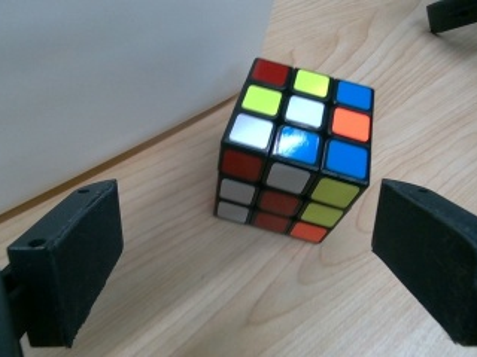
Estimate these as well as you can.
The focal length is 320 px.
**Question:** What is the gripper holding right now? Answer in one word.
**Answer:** Nothing

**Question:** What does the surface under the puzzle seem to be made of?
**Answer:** It seems to be made of light wood or a wood-look material.

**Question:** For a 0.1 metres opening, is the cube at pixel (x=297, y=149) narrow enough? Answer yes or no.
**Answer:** yes

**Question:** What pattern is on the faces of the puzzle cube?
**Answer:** grid of mixed coloured squares

